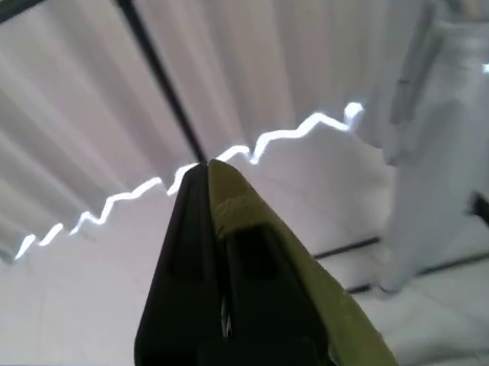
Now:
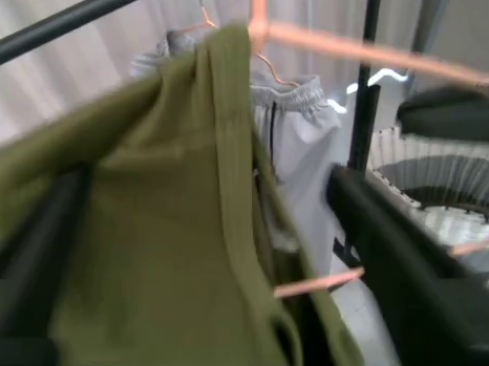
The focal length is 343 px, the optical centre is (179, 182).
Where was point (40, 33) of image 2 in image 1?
out of view
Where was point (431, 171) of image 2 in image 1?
out of view
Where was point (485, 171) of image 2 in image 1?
out of view
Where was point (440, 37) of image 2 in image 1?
out of view
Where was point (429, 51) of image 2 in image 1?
out of view
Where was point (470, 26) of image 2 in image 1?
out of view
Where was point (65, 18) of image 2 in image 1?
out of view
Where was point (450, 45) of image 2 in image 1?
out of view
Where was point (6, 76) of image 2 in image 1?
out of view
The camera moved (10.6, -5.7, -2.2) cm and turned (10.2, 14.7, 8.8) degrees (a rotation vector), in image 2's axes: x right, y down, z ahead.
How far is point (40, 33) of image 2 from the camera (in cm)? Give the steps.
Match in image 1: out of view, so can't triangulate
Depth ≈ 41.3 cm
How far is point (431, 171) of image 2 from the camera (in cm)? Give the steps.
Match in image 1: out of view, so can't triangulate
Depth ≈ 111.4 cm
